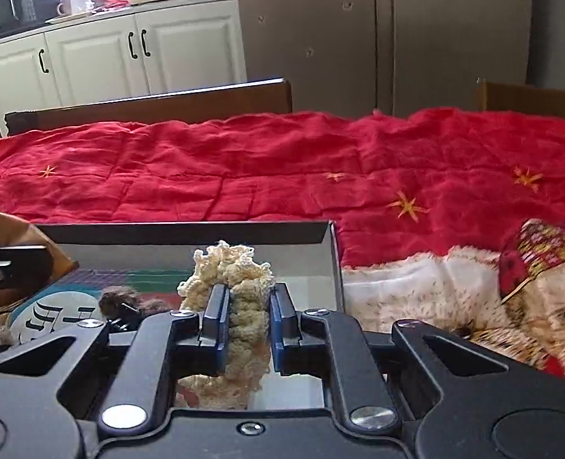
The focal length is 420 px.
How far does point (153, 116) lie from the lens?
56.8 centimetres

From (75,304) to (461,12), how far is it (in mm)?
1241

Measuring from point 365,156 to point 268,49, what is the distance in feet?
3.040

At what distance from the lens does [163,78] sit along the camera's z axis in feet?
5.193

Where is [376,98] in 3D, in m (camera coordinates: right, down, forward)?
(0.292, -0.394, 1.228)

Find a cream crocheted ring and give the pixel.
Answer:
(230, 271)

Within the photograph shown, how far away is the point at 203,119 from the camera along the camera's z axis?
544 millimetres

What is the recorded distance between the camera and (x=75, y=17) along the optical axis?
1.428 metres

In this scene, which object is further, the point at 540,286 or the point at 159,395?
the point at 540,286

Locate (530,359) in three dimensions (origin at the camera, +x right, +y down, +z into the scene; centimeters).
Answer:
(13.4, 7.2, 19.2)

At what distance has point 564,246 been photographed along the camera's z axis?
25.0 cm

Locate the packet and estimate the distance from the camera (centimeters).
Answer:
(11, 231), 17.1 centimeters

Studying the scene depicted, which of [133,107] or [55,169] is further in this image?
[133,107]

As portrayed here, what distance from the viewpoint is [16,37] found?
4.779 feet

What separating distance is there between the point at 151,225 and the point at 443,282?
178 millimetres

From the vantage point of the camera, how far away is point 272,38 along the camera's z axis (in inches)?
44.97

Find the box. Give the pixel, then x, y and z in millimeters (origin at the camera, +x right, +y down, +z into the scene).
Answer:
(196, 229), at (-51, 0, 248)

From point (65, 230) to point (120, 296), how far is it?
8.7cm

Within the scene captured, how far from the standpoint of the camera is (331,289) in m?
0.222

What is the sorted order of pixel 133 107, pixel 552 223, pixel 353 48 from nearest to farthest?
1. pixel 552 223
2. pixel 133 107
3. pixel 353 48
